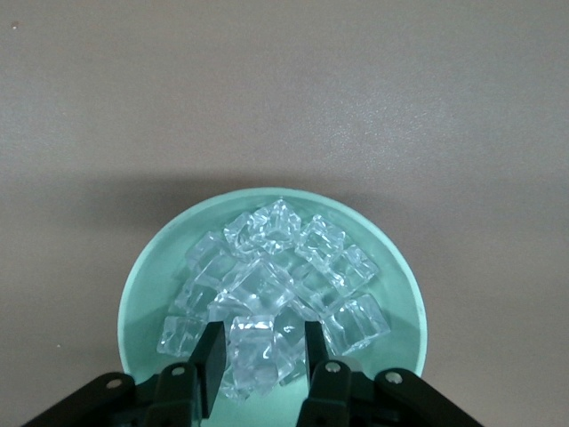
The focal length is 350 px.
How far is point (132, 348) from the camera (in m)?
0.16
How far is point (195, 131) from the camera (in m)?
0.19
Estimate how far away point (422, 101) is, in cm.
18.5
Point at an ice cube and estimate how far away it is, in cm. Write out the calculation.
Pixel: (276, 227)
Edge pixels: (251, 239), (299, 217)
Size in the image = sqrt((299 - 251)^2 + (239 - 217)^2) = 53 px
True size: about 2.7 cm
Distance = focal length * true size / size in the image = 350 * 2.7 / 53 = 17.8 cm
